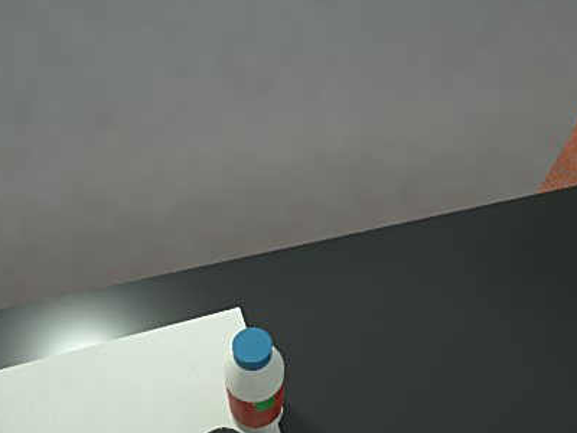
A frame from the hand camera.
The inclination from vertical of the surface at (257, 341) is 90 deg.
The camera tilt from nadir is 46 deg.
